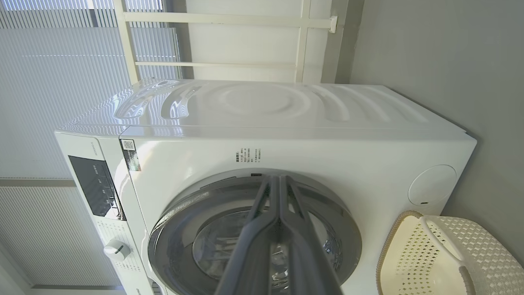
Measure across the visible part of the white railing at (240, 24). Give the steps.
Actual size ~ 96.6 cm
Opposite edges: (117, 24), (336, 24)
Size in pixels = 336 - 117 = 219 px
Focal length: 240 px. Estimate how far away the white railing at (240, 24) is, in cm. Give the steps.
Depth = focal length * actual size / size in pixels = 240 * 96.6 / 219 = 105.9 cm
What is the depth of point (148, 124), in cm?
45.4
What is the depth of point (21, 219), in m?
1.719
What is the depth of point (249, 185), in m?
0.419
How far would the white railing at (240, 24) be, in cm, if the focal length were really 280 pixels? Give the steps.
Depth = focal length * actual size / size in pixels = 280 * 96.6 / 219 = 123.5 cm
